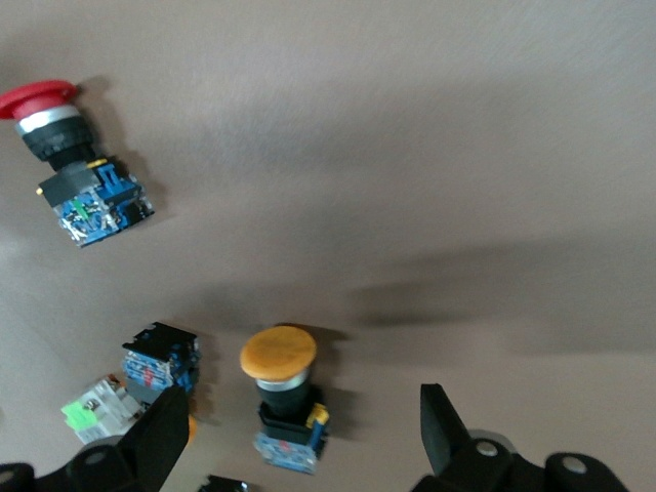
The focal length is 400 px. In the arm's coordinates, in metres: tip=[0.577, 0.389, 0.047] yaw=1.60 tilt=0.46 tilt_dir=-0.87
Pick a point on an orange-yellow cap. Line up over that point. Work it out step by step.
Orange-yellow cap: pixel (279, 354)
Spot straight below the gripper: (344, 325)
Gap right in the picture ~ -0.026 m
Gap up in the picture ~ -0.006 m
Picture right, in the arm's axes = (cos(yaw), sin(yaw)) = (cos(1.60), sin(1.60)) = (-0.029, 1.000)
Picture up, in the arm's axes = (-sin(yaw), cos(yaw)) = (-1.000, -0.029)
Move = gap right * picture right + gap up * picture up = -0.026 * (-0.029, 1.000) + (-0.006) * (-1.000, -0.029) = (0.007, -0.026) m
Target = tip + move = (0.577, 0.389) + (0.007, -0.026) = (0.584, 0.363) m
Distance to move = sqrt(0.007**2 + (-0.026)**2) = 0.027 m
Lined up to begin with (within 0.02 m)? 0.027 >= 0.02, so no
